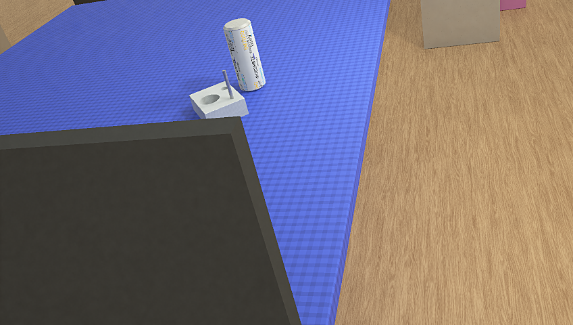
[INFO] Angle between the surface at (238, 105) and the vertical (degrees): 0
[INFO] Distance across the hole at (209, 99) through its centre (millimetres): 39
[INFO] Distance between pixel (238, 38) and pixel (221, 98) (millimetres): 117
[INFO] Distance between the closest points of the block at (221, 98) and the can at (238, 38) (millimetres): 24
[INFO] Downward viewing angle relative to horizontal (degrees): 33
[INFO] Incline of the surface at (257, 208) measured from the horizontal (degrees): 89
